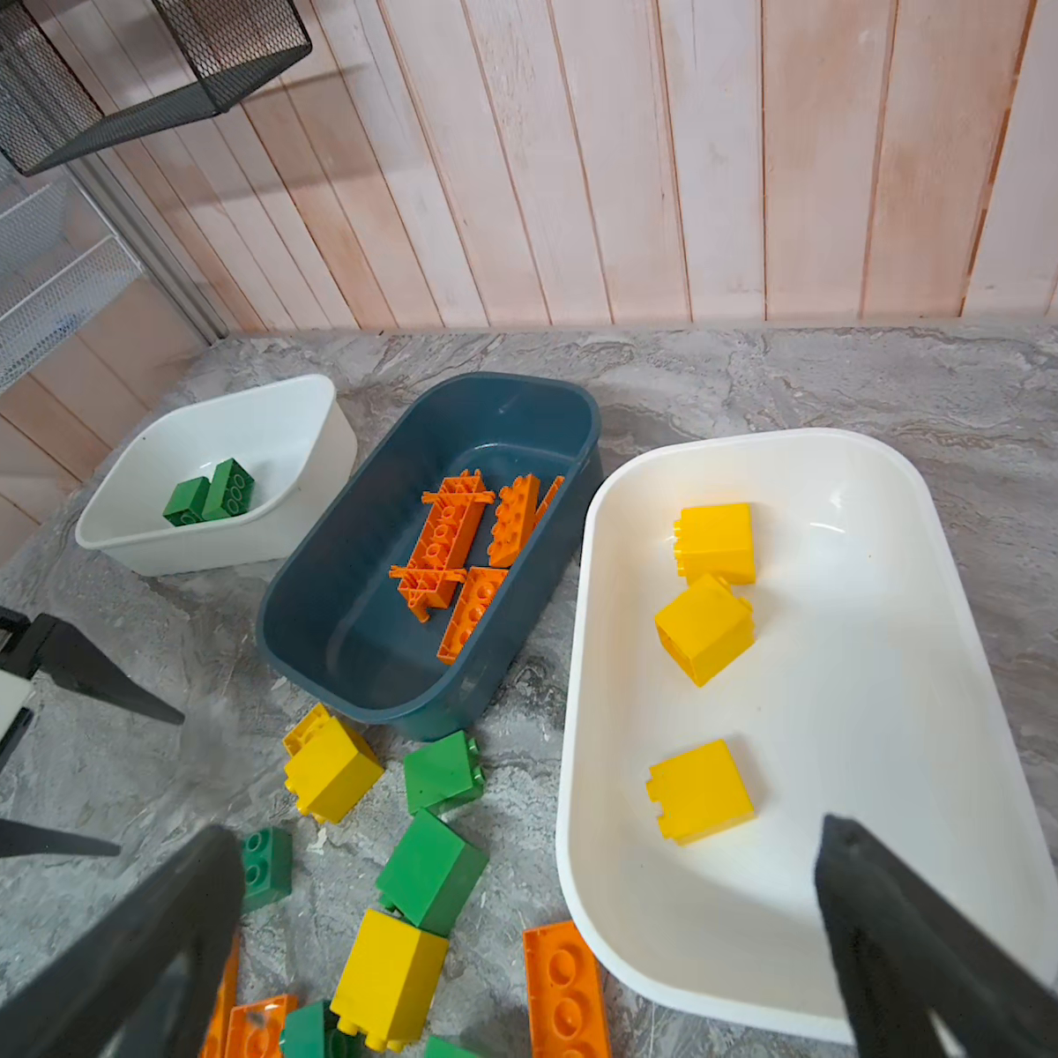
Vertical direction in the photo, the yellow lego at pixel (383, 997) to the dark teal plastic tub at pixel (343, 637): up.
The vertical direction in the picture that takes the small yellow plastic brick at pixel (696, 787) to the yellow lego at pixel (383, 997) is down.
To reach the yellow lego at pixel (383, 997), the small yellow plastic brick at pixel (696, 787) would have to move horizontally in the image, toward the left.
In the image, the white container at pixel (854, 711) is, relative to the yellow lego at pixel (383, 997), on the right.
